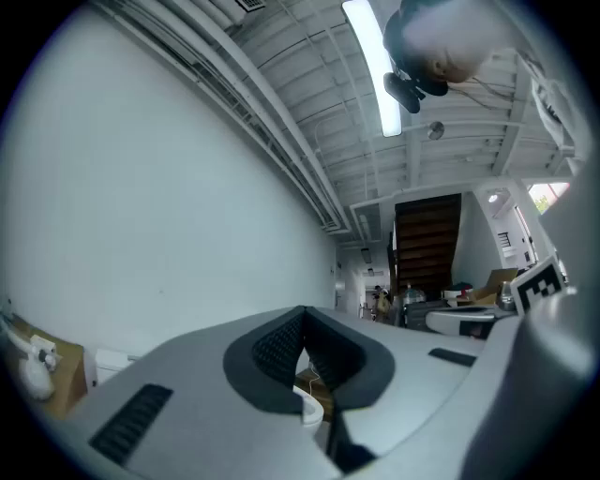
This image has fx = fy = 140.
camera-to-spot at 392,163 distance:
1.6 m
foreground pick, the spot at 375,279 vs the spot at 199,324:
the spot at 199,324
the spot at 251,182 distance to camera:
1.2 m
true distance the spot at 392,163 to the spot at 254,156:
1.7 m
